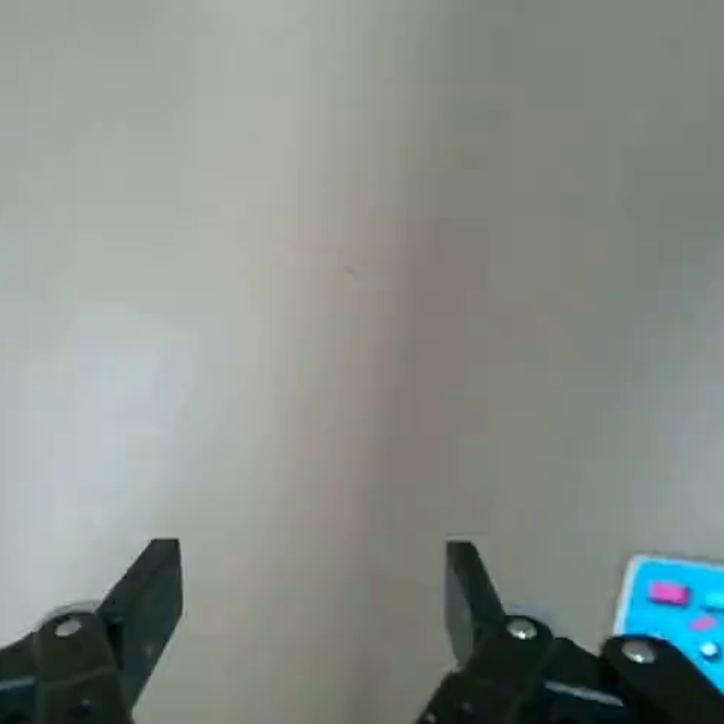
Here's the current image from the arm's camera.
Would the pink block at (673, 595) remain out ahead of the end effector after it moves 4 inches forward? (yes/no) yes
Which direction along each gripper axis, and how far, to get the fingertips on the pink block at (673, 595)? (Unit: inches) right: 7.9 / down: 4.2 / forward: 7.2
